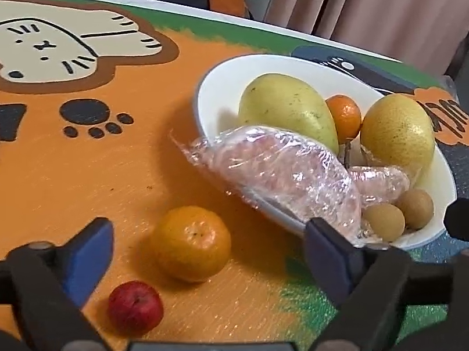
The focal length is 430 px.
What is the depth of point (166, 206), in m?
0.26
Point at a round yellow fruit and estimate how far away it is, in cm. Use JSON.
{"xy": [397, 135], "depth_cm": 28.8}
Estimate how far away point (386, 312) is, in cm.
6.9
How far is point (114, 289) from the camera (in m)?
0.19
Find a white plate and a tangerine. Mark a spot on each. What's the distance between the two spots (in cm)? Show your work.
White plate: pixel (219, 90), depth ≈ 31.1 cm
Tangerine: pixel (190, 242), depth ≈ 20.3 cm
Gap in the image plane ≈ 8.3 cm
Depth gap = 31.1 - 20.3 = 10.8 cm
Total distance = √(gap in the image plane² + depth gap²) = √(8.3² + 10.8²) = 13.6 cm
